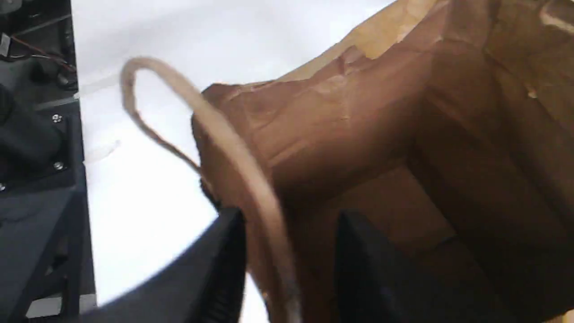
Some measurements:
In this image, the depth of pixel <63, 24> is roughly 184.6 centimetres.
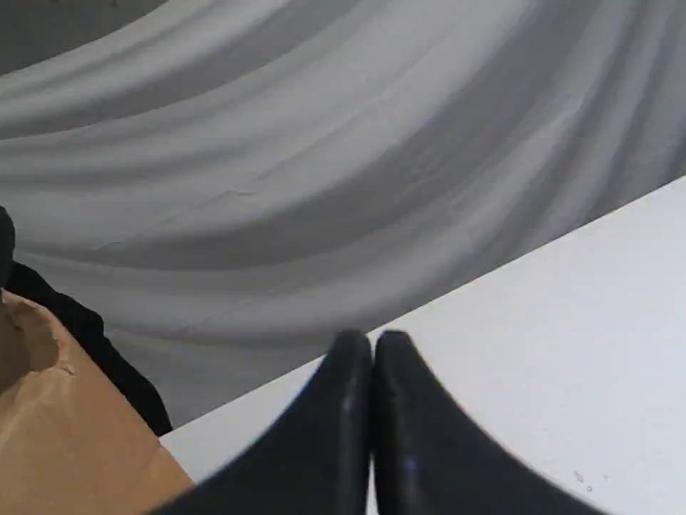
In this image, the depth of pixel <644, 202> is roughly 64.7 centimetres.
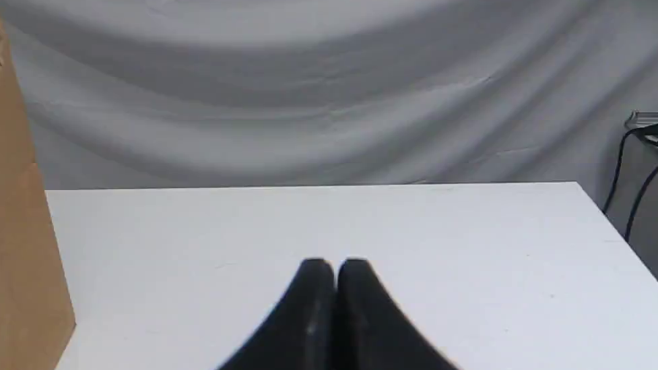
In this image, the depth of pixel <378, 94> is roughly 125.1 centimetres.
